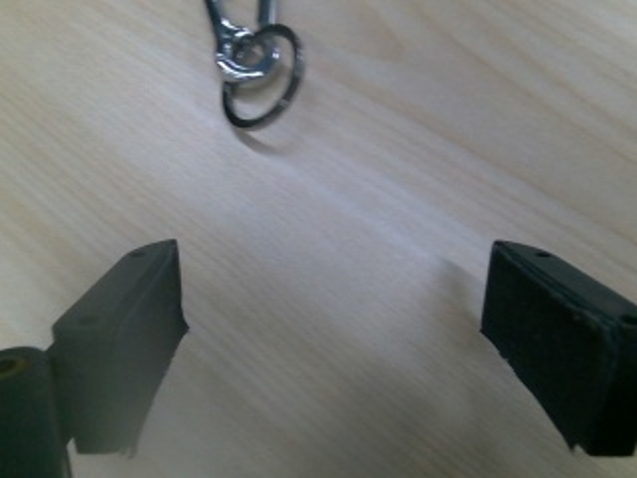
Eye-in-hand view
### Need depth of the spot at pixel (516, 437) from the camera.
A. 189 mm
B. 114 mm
B

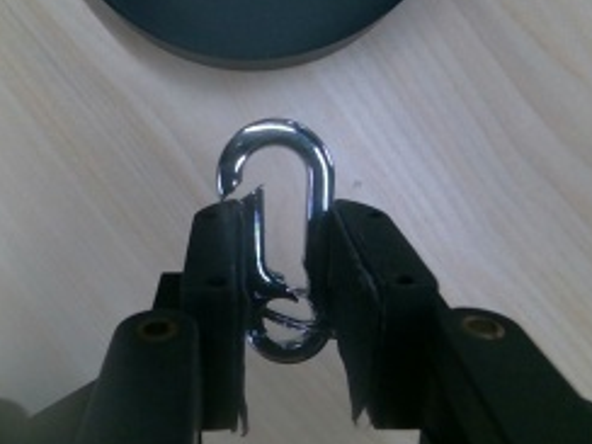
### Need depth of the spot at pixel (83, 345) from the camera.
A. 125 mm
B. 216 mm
B

